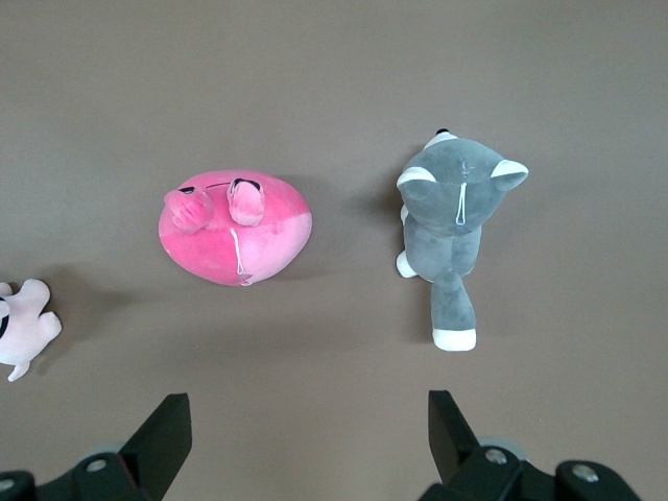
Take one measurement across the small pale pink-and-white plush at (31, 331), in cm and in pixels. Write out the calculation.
Real span ≈ 12.3 cm
Edge pixels: (31, 279), (31, 362)
Span in the image = 362 − 279 = 83 px
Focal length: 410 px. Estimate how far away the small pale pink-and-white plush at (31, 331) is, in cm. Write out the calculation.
Depth = focal length × real span ÷ span in the image = 410 × 12.3 ÷ 83 = 60.8 cm
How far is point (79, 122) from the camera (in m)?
0.590
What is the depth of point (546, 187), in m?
0.581
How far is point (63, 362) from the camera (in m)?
0.622
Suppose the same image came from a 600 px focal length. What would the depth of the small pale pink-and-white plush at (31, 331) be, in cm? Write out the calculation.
Depth = focal length × real span ÷ span in the image = 600 × 12.3 ÷ 83 = 88.9 cm
